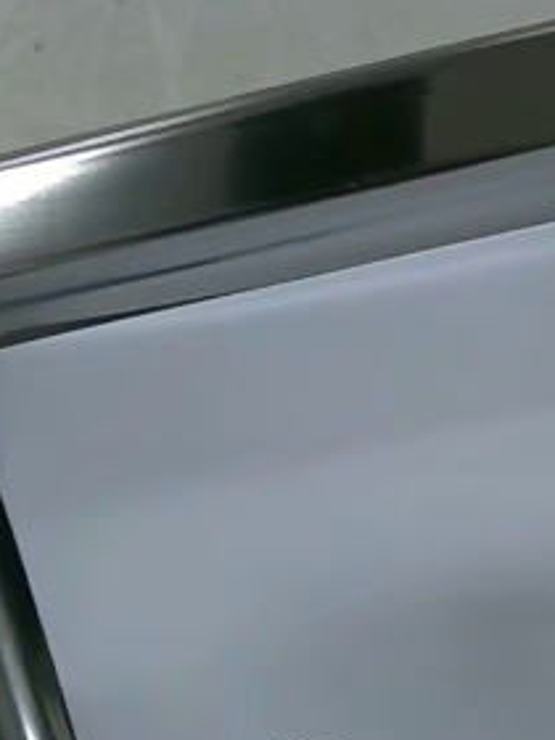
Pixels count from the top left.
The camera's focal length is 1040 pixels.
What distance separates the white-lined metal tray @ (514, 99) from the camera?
Approx. 10 cm
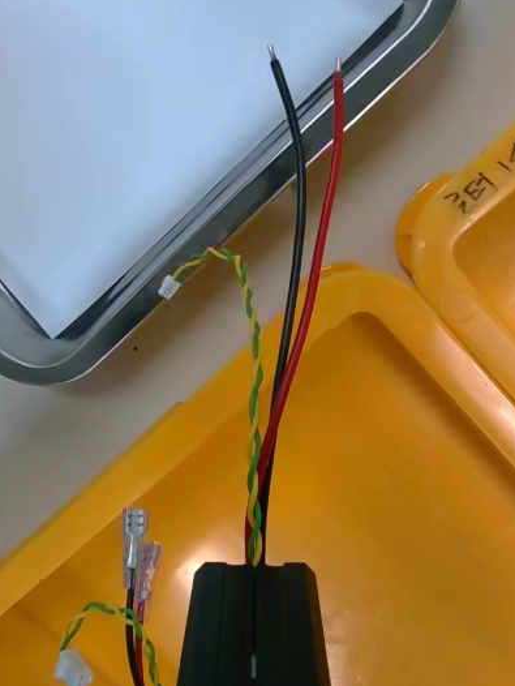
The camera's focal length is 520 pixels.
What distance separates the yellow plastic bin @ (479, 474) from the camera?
Approx. 26 cm
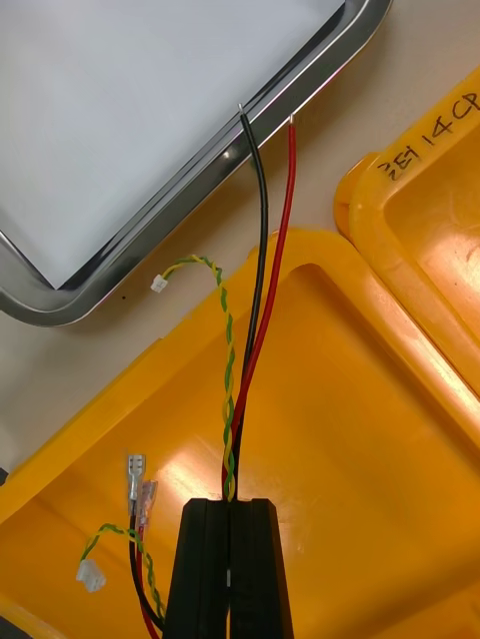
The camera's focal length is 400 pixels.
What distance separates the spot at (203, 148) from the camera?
Approx. 21 cm
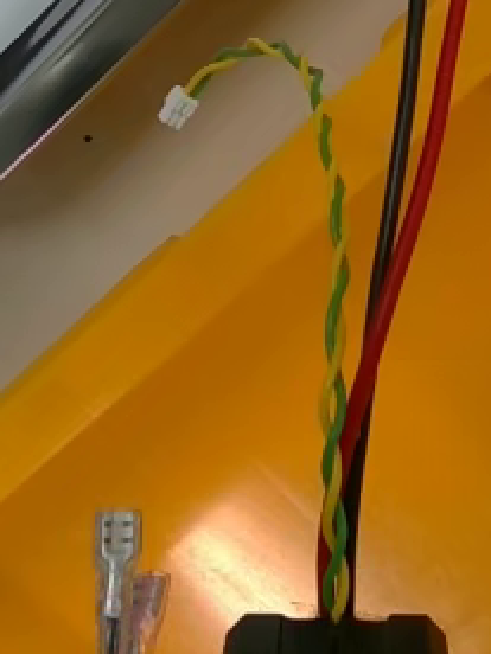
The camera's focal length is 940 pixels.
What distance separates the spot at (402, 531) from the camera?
Approx. 29 cm
